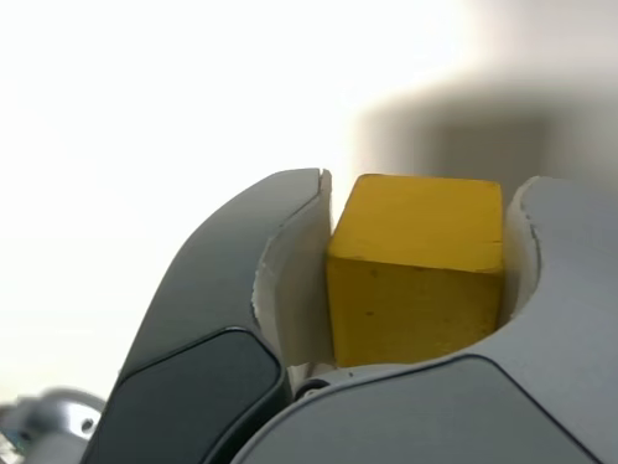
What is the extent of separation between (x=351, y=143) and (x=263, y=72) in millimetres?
51

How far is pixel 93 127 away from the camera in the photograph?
0.26 meters

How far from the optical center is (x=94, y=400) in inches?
15.86

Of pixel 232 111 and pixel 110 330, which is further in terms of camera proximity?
pixel 110 330

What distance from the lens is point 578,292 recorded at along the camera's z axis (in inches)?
2.67

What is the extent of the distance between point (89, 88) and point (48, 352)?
0.24m

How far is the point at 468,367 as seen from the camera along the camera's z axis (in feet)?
0.20

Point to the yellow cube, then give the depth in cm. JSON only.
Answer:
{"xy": [417, 268], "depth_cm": 10.3}

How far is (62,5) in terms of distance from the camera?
22.1cm

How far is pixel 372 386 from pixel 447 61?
0.17 metres

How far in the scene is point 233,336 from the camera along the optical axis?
0.244 feet

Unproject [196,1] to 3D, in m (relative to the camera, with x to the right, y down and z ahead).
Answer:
(-0.048, -0.098, 0.205)

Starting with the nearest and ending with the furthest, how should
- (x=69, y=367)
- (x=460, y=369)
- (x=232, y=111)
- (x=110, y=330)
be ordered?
(x=460, y=369) → (x=232, y=111) → (x=110, y=330) → (x=69, y=367)

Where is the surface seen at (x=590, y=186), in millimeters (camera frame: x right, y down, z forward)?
(122, -20, 203)

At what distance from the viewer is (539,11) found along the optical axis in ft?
0.57

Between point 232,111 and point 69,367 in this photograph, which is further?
point 69,367

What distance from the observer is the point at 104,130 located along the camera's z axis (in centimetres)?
25.5

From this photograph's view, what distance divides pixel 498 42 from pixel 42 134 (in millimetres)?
235
